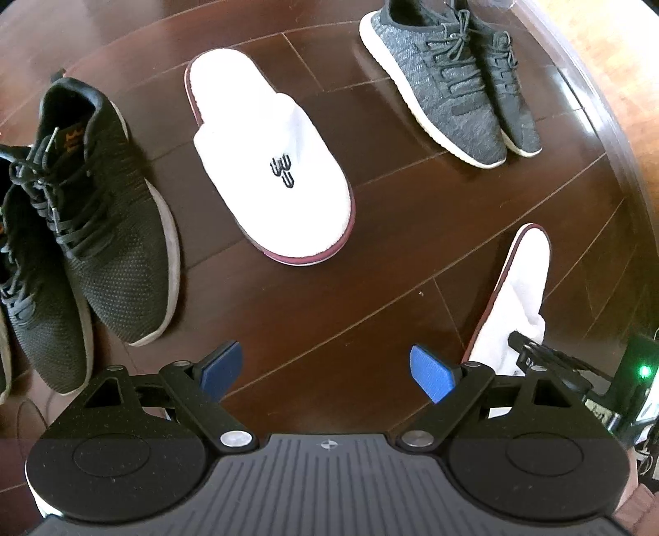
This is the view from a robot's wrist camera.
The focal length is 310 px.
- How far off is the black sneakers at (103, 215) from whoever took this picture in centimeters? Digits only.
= 19.1
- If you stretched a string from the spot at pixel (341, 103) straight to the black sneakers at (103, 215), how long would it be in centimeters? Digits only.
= 27.7
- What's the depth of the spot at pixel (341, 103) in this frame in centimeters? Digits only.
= 31.6
